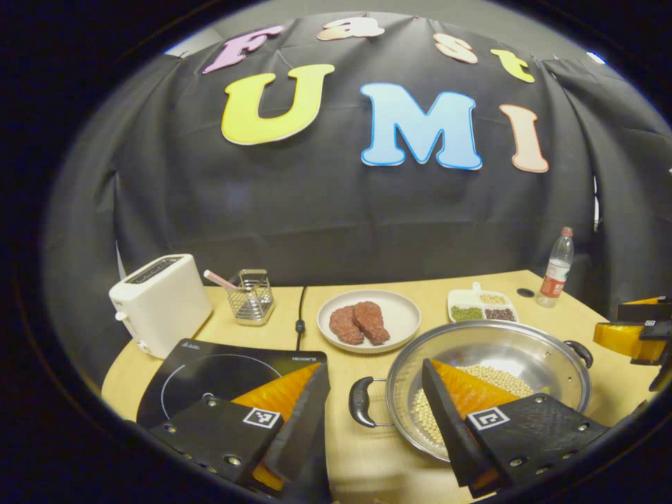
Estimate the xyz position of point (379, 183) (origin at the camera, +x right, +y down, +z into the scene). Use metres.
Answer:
(0.114, -0.216, 0.578)

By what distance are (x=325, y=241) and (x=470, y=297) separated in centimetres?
42.8

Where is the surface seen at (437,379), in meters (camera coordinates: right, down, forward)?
(0.060, 0.092, 0.109)

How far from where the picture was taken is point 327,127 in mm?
528

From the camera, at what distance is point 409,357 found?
0.247m

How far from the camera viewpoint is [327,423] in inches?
8.71

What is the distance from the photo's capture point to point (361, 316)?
0.441 m

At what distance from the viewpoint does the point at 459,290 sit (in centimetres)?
50.5

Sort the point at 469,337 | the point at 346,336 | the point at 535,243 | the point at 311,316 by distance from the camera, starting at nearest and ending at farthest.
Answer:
the point at 469,337 → the point at 346,336 → the point at 311,316 → the point at 535,243

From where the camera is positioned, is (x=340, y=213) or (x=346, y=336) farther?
(x=340, y=213)

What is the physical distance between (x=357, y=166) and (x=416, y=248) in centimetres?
31.8

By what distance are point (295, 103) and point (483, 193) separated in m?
0.640

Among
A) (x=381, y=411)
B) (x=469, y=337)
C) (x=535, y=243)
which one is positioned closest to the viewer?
(x=381, y=411)

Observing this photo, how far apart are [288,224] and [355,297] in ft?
0.975

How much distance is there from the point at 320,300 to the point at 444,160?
22.27 inches

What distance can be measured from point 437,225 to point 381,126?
14.52 inches

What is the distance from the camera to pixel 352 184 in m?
0.583

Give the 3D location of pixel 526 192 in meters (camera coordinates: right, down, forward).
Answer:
(0.621, -0.239, 0.523)

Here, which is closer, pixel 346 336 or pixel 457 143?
pixel 346 336

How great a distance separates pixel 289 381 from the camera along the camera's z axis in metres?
0.122

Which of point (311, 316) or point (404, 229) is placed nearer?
point (311, 316)

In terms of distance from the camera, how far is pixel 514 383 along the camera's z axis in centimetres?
18.9

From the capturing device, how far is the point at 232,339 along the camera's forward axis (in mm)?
425
